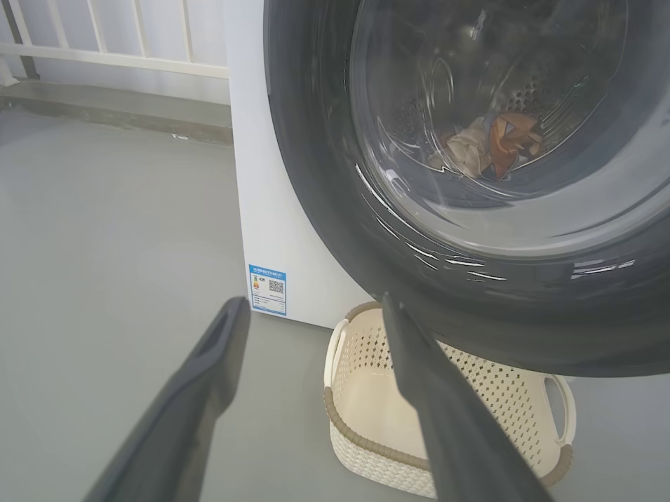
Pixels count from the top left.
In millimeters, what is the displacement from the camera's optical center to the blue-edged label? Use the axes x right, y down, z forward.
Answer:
[-102, 23, 583]
